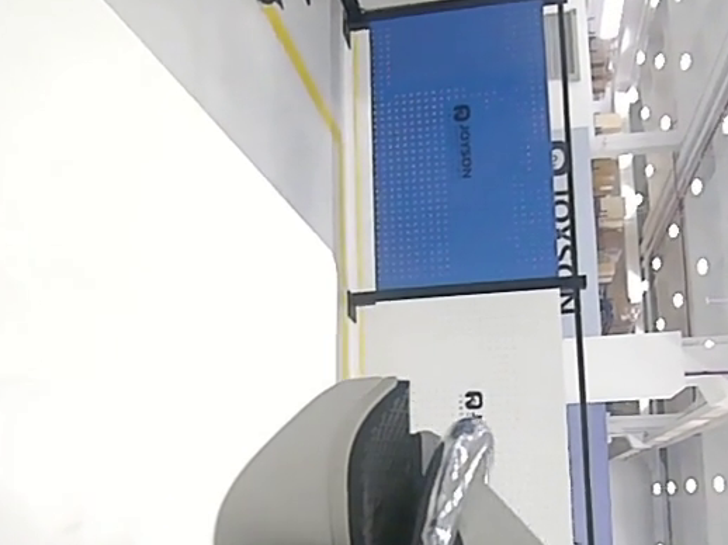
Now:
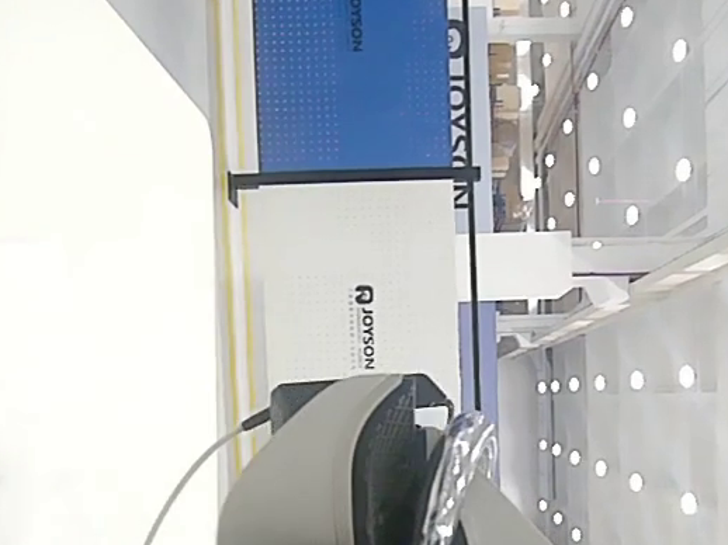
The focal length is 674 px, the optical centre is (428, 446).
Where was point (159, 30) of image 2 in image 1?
[291, 171]
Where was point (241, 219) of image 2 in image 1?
[358, 333]
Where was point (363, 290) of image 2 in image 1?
[473, 395]
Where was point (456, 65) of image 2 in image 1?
[560, 181]
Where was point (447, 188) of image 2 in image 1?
[554, 296]
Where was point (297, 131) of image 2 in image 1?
[411, 251]
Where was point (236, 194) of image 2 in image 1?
[355, 311]
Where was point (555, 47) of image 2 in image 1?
[658, 157]
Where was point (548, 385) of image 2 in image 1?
[663, 487]
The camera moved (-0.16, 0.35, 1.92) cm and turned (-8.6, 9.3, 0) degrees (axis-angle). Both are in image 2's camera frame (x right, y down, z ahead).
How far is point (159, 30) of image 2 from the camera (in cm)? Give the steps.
In image 1: (291, 171)
Lens distortion: too large to triangulate
Depth ≈ 227.0 cm
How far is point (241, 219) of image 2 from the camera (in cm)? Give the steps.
In image 1: (358, 333)
Lens distortion: small
With the camera's turn undone = (358, 333) rotated by (8.6, -9.3, 0) degrees = (239, 220)
Parallax in x = 239 - 241 = -2 px, too small to triangulate
Depth ≈ 314.5 cm
